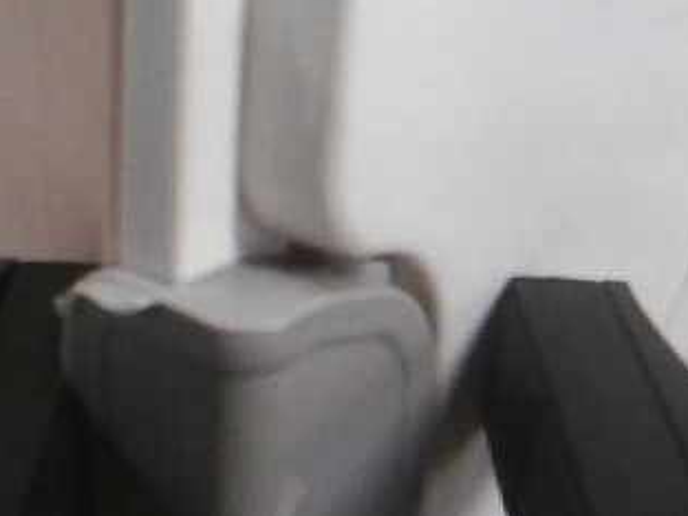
| the grey latch at [250, 448] to the spot at pixel [686, 261] dist | 81 mm |
| shallower of the spot at pixel [686, 261] and the grey latch at [250, 448] | The grey latch at [250, 448] |
| the spot at pixel [129, 157] camera distance | 93 mm |
